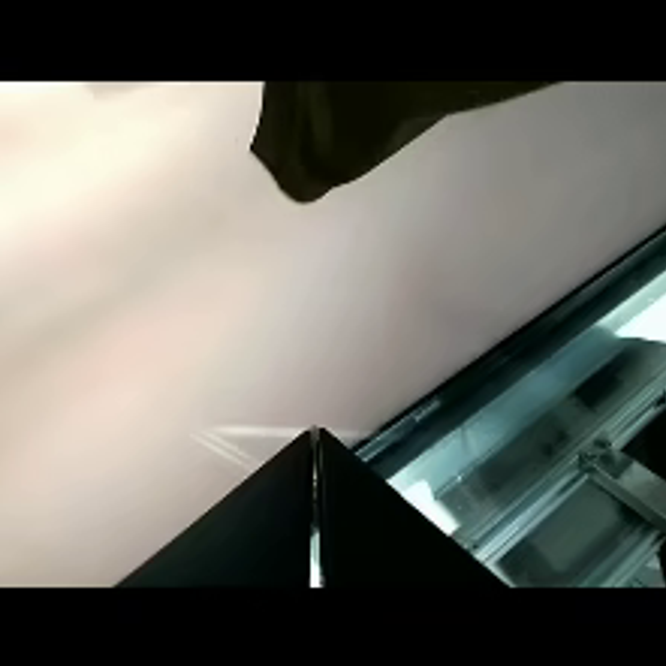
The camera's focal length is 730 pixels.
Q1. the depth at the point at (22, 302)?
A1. ~38.8 cm

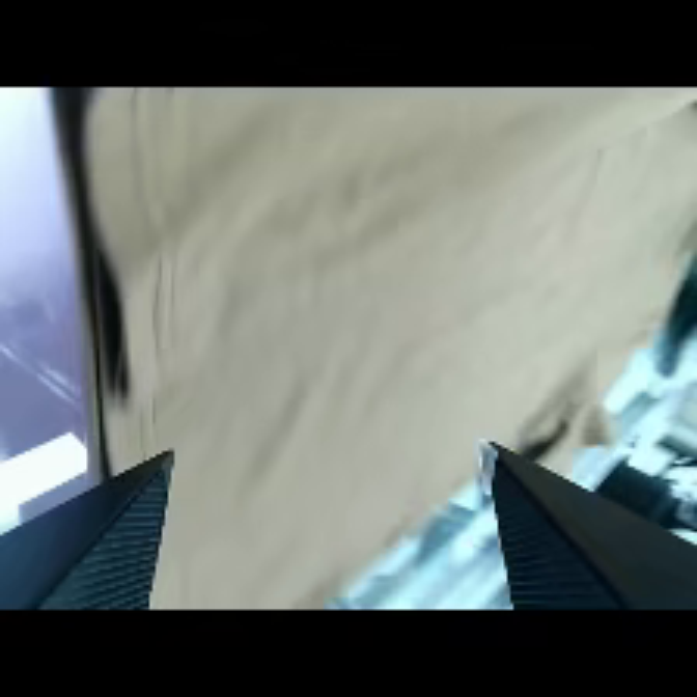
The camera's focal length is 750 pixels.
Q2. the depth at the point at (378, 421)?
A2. ~38.3 cm

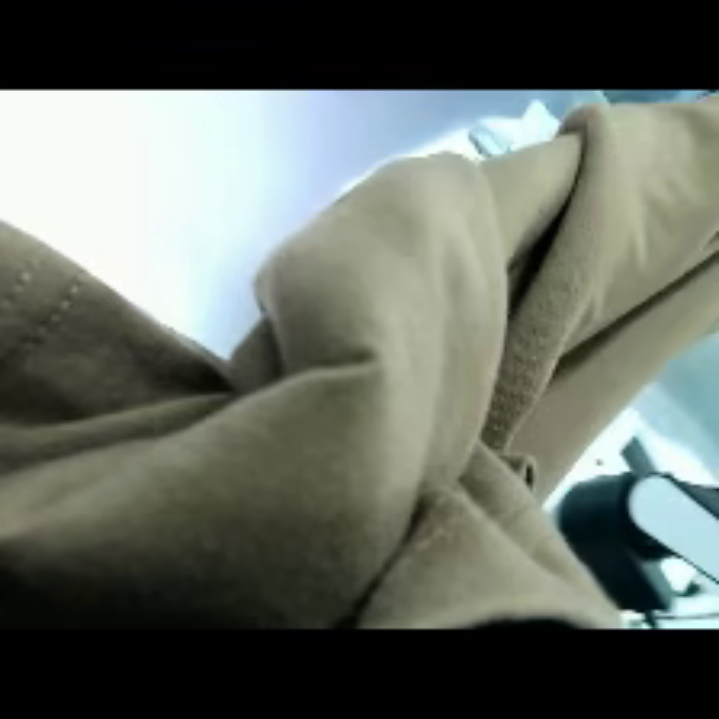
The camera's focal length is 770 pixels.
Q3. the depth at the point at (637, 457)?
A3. ~88.3 cm

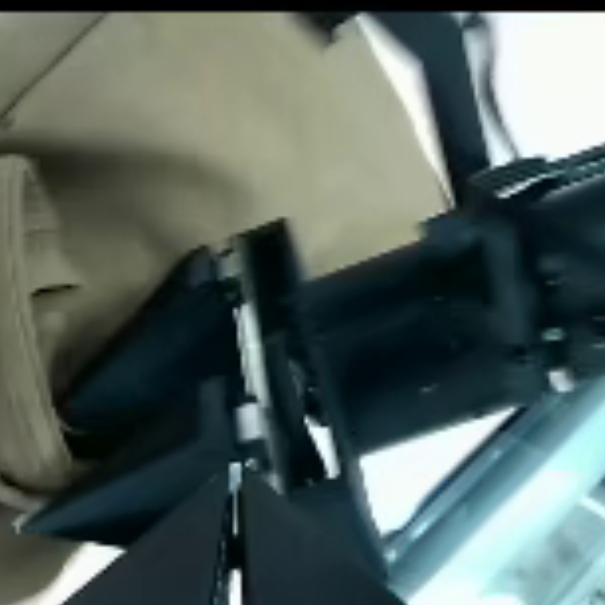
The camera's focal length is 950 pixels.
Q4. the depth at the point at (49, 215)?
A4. ~36.3 cm

